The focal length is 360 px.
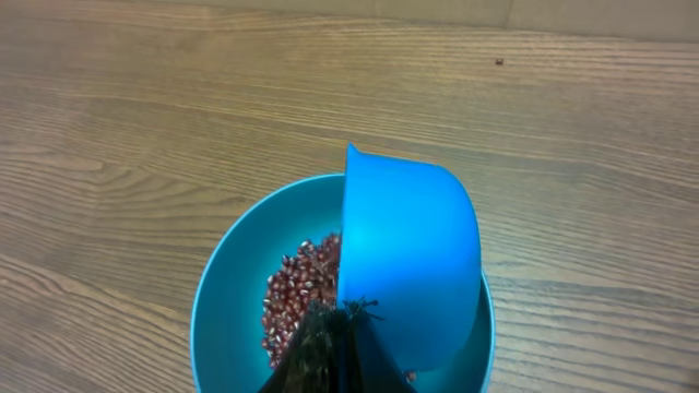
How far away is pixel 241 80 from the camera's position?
0.413 m

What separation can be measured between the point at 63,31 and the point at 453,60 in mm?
556

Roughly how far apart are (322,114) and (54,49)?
0.429 meters

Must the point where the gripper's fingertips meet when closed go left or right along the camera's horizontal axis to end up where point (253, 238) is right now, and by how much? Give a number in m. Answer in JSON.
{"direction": "left", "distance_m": 0.061}

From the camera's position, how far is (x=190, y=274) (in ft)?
1.063

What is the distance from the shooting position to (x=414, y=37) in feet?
1.299

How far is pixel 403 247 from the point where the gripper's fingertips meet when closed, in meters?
0.028

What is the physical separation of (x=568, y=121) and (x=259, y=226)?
11.48 inches

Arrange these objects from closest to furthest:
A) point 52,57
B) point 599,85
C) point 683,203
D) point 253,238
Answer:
1. point 253,238
2. point 683,203
3. point 599,85
4. point 52,57

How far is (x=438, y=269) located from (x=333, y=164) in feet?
0.824

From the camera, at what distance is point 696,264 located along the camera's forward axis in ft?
0.856

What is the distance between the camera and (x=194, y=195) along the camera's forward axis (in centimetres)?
35.9

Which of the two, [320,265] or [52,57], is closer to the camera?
[320,265]

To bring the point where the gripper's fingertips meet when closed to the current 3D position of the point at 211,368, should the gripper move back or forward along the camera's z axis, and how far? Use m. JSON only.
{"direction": "forward", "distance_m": 0.105}

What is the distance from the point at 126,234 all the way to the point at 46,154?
0.175 metres

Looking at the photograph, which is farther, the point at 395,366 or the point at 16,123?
the point at 16,123

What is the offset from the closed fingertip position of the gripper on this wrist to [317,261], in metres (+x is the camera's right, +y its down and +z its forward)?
(-0.021, 0.013, 0.160)

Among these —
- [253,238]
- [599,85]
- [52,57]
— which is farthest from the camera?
[52,57]

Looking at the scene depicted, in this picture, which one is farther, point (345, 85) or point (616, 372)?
point (345, 85)

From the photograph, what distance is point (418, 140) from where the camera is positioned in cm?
34.2

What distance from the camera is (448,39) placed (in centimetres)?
38.7

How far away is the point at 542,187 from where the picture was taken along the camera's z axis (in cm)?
30.4

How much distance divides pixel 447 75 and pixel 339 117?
0.121m

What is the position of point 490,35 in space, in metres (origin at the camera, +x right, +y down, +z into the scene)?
(0.156, -0.172, 0.379)

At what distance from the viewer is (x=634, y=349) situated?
9.68 inches

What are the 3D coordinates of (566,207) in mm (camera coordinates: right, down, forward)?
(183, 11, 293)

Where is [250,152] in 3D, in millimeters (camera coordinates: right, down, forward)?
(-100, -44, 369)
